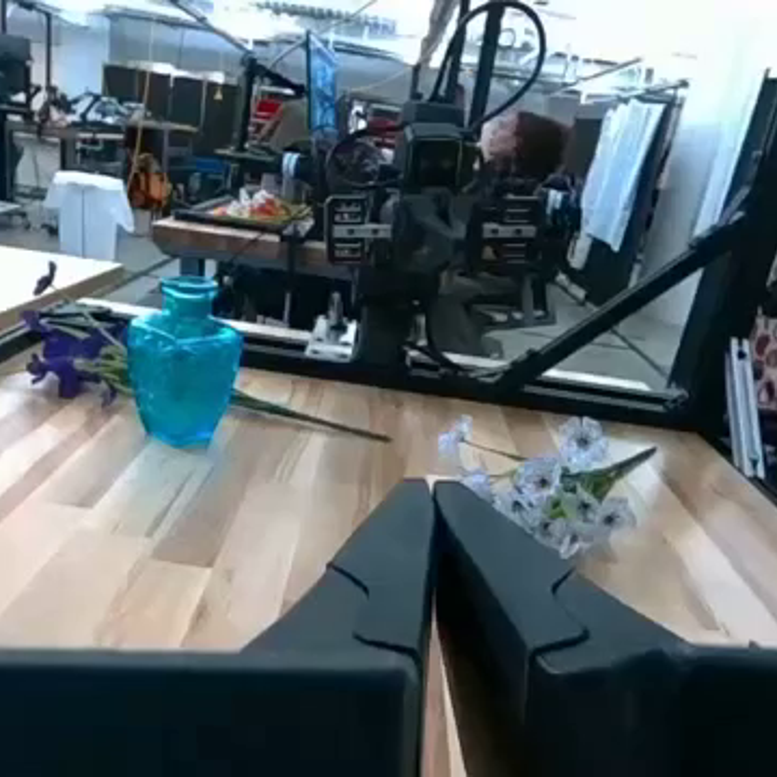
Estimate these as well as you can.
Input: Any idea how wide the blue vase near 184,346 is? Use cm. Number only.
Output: 8.2
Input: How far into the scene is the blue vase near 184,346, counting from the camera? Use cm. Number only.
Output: 50.5
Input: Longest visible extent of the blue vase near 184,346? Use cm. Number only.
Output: 13.1
